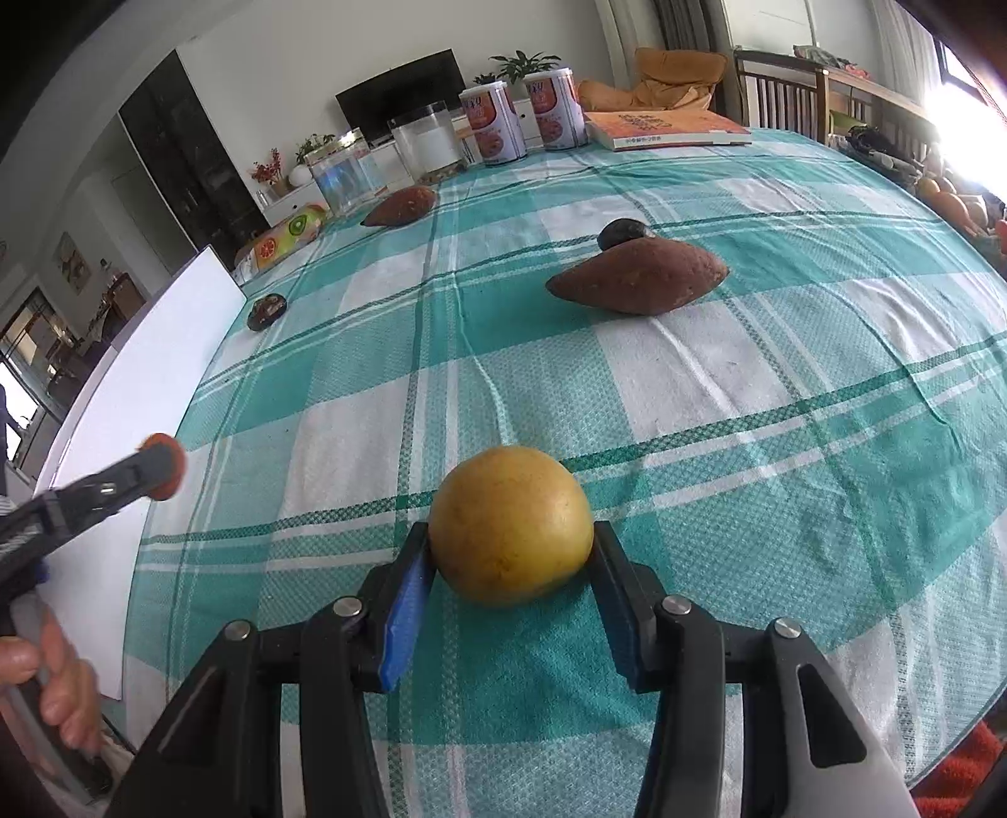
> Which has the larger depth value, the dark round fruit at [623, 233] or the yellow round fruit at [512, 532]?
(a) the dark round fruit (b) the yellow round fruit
a
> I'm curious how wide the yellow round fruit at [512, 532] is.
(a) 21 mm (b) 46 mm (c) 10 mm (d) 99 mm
b
